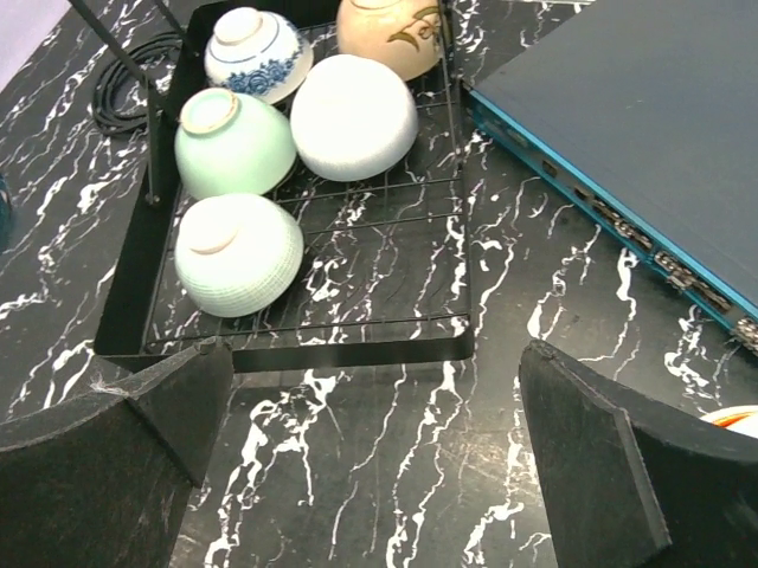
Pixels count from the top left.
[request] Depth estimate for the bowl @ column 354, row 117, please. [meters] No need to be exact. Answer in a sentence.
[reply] From the viewpoint of this photo, the bowl @ column 354, row 117 is 0.43 m away.
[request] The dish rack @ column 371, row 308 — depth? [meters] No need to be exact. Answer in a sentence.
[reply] Relative to the camera, the dish rack sits at a depth of 0.43 m.
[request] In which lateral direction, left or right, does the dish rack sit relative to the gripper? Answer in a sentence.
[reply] To grasp the dish rack, the jaws have to slide left.
